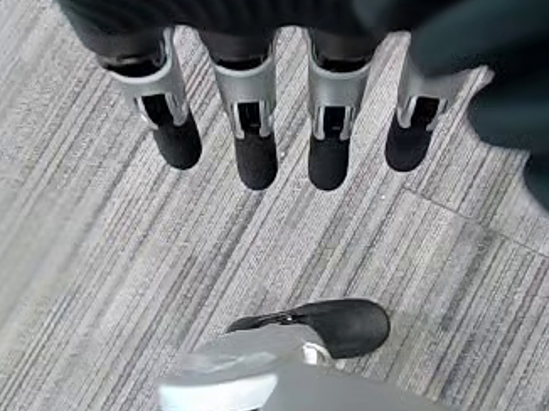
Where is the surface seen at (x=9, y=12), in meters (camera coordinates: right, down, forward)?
(-0.327, -0.237, 0.695)

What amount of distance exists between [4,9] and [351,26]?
2.392 feet

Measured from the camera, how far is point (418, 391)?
52.3cm

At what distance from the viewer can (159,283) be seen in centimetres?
58.8

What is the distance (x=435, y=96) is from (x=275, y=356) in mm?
186

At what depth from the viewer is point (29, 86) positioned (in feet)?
2.186

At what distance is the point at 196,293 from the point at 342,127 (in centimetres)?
44.2

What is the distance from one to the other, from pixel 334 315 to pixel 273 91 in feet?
1.318

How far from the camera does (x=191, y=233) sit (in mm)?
597

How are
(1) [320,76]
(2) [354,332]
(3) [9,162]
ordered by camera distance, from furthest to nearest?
(3) [9,162], (2) [354,332], (1) [320,76]

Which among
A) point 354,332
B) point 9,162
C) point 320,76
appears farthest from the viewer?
point 9,162

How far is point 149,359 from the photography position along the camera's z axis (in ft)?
1.866

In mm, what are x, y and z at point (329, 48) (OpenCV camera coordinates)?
(13, -36, 123)

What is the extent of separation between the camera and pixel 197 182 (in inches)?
23.98

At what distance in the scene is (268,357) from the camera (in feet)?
0.983

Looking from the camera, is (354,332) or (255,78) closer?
(255,78)

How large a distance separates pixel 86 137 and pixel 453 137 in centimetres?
42.1

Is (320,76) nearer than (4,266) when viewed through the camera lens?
Yes

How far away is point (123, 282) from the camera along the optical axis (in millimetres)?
593

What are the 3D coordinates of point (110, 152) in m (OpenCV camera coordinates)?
(-0.190, -0.060, 0.631)

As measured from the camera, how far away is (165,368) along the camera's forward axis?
56.4 centimetres

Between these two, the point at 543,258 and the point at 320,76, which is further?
the point at 543,258

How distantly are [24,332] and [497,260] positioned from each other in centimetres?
52.0
